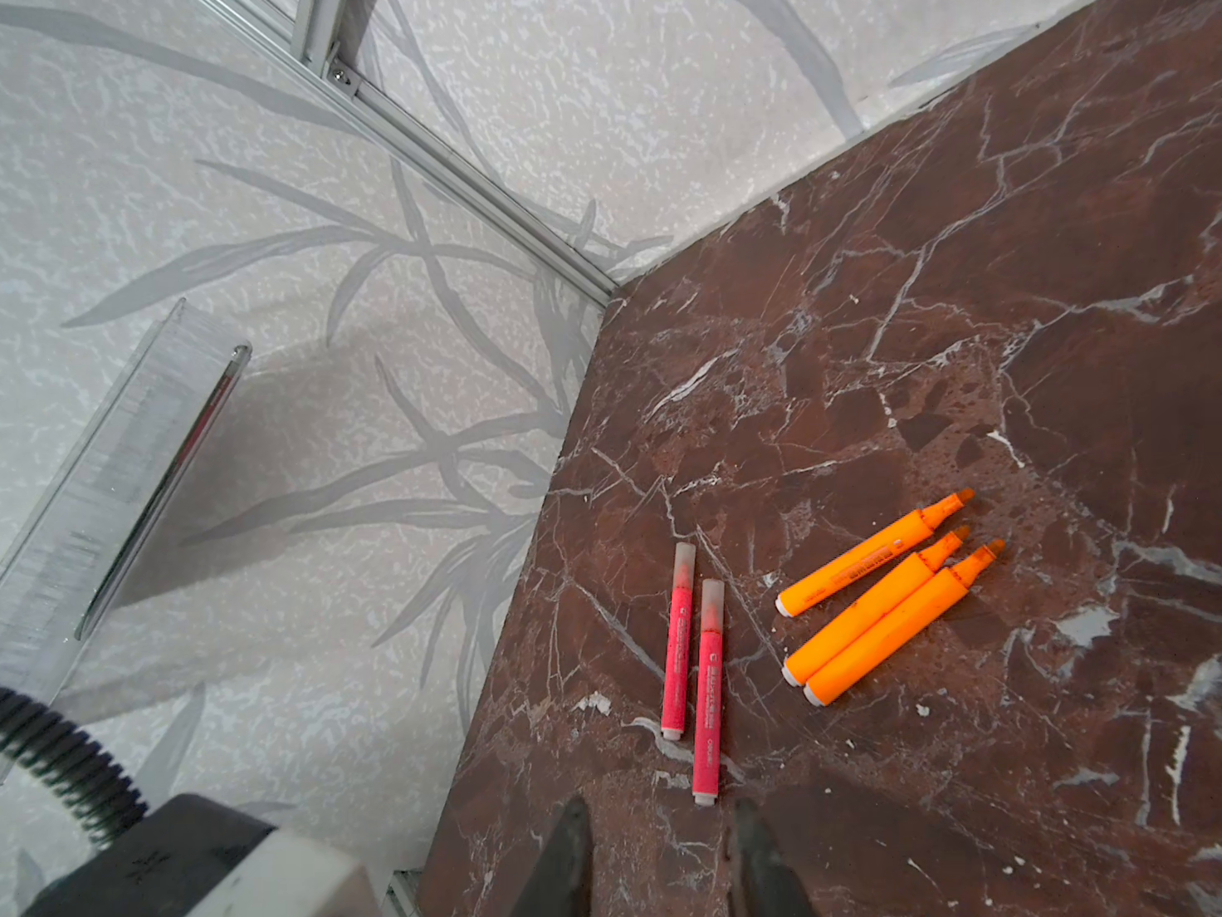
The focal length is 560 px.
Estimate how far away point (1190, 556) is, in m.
0.22
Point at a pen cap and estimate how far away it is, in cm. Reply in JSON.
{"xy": [709, 586], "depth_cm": 40.0}
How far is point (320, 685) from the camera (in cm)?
59.1
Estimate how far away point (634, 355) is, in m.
0.64
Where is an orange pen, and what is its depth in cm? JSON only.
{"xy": [941, 593], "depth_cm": 27.5}
